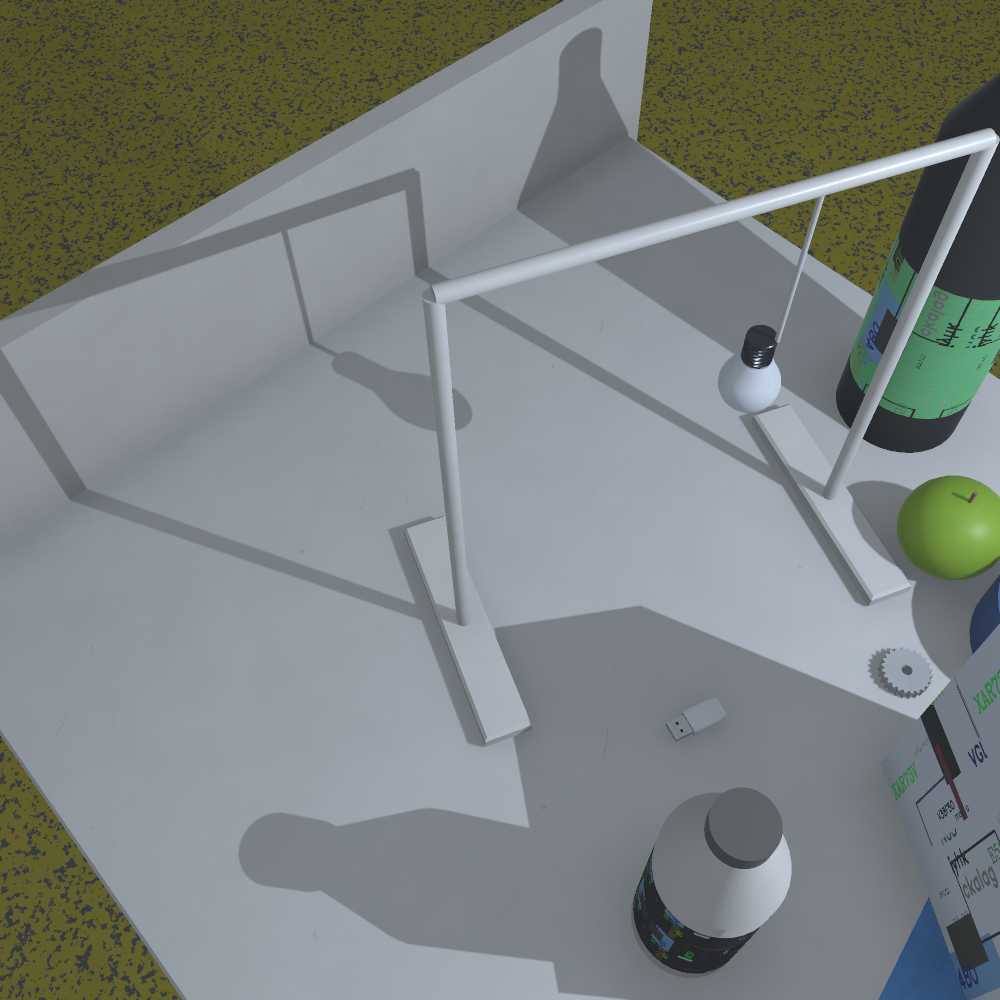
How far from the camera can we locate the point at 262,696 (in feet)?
2.18

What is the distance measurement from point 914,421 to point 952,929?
0.33m

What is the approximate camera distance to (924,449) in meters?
0.76

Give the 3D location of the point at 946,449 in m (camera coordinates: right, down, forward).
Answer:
(0.318, -0.036, 0.759)

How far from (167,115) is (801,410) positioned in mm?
1863

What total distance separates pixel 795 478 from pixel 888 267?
0.497ft

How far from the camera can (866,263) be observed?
1.97m

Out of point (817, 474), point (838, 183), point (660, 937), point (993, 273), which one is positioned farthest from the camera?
point (817, 474)

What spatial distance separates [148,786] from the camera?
63.4cm

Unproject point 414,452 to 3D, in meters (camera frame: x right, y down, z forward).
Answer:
(-0.061, -0.034, 0.764)

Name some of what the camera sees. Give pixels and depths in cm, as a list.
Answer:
- plug (697, 719): 64.4 cm
- bulb (751, 373): 56.1 cm

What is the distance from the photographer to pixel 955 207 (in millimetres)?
509

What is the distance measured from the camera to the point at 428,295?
16.98 inches

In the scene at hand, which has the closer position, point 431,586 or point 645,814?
point 645,814

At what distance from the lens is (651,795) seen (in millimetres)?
627

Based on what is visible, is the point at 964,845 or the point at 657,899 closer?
the point at 657,899

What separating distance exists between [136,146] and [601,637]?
6.160 feet

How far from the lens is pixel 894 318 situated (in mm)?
676
